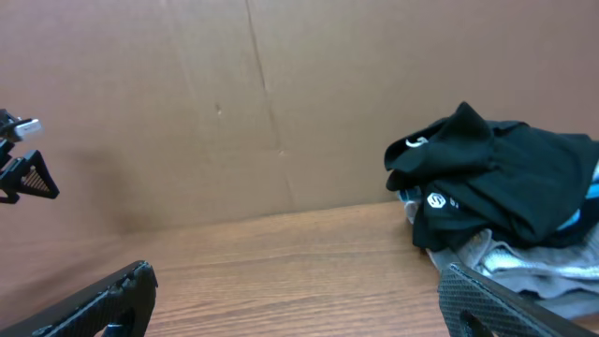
Going by depth from the camera, is the surface at (139, 267) the nearer one relative to the surface at (336, 33)?

yes

How far is the surface at (361, 68) located from the surface at (336, 33)? Measure in centimeters. Number only.

7.7

Depth estimate for the surface at (462, 292), please. Measure in centimeters. Number only.

8.2

Given the surface at (547, 168) and the surface at (301, 138), return the one farther from the camera.

surface at (301, 138)

